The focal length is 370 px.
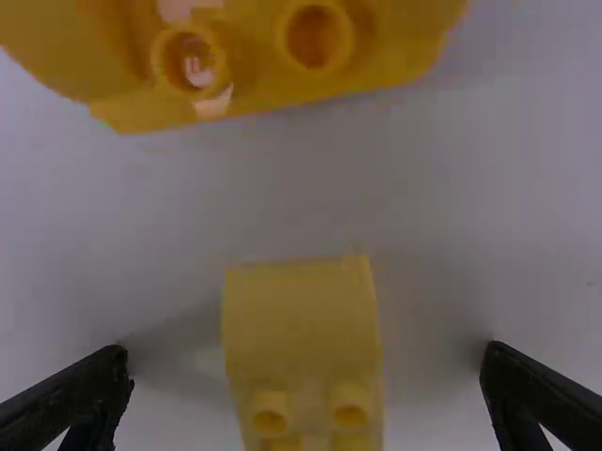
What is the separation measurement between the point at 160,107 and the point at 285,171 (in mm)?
30

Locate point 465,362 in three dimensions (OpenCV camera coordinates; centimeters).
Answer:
(4.3, 3.5, 9.7)

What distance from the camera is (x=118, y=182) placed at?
0.08m

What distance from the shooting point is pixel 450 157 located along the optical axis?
74mm

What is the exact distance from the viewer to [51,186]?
0.08 meters

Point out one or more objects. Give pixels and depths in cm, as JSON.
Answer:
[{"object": "small yellow brick", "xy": [304, 330], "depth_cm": 7.1}, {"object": "yellow car", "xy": [254, 55], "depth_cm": 4.7}]

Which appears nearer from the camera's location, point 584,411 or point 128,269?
point 584,411

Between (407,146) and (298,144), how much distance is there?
2.2 cm

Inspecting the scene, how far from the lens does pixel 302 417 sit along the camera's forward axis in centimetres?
7.8

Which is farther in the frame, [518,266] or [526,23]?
[518,266]

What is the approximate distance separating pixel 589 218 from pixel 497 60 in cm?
4.1

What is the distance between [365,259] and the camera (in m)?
0.08

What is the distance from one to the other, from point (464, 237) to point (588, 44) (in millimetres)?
41

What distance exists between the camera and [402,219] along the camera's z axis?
80mm

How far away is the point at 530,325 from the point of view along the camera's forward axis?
0.300 feet

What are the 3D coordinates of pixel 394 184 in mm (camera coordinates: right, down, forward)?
(19, -9, 76)

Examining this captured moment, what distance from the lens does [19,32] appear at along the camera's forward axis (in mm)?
40
